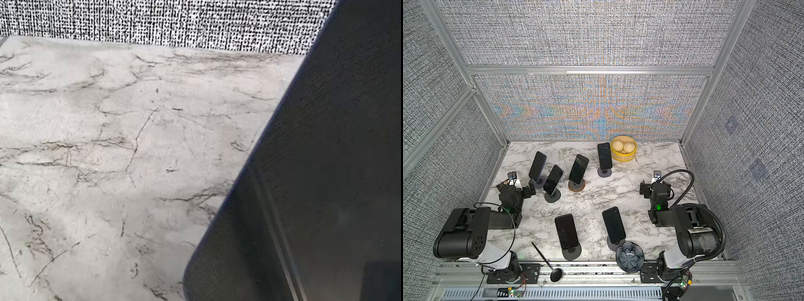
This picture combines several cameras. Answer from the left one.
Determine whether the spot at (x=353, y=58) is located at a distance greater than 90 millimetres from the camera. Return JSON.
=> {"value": true}
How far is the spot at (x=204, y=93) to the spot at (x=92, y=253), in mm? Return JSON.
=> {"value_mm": 181}
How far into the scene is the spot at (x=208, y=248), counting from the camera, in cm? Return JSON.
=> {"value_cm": 14.4}
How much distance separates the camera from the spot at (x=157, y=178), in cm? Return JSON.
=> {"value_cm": 27.1}
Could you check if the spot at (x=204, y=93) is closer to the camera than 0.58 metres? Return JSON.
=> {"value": true}
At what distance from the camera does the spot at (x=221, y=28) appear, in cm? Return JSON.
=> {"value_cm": 44.8}
